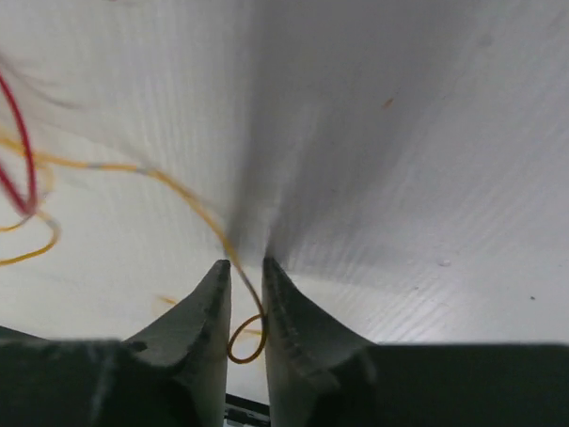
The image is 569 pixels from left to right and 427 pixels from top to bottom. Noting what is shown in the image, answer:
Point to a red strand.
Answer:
[5, 87]

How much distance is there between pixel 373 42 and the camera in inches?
2.98

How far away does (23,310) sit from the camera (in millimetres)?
276

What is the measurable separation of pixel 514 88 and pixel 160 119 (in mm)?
78

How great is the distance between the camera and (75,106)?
0.10 m

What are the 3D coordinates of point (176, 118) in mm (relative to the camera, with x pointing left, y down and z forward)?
(28, -24, 100)

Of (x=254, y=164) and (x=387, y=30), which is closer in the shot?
(x=387, y=30)

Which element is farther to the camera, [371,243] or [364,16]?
[371,243]

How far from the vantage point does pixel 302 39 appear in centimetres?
7.7

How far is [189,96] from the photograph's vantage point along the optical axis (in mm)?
93

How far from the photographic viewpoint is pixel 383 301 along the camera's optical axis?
0.503 feet

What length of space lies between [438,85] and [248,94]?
0.04 m

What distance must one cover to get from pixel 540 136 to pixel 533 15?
0.087ft

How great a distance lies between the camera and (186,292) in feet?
0.61

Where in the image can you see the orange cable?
(133, 168)

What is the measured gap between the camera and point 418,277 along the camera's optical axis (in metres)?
0.14

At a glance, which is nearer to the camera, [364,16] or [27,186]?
[364,16]

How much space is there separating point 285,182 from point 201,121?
0.03m

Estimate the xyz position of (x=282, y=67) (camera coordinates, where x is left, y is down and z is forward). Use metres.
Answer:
(0.001, -0.030, 0.083)
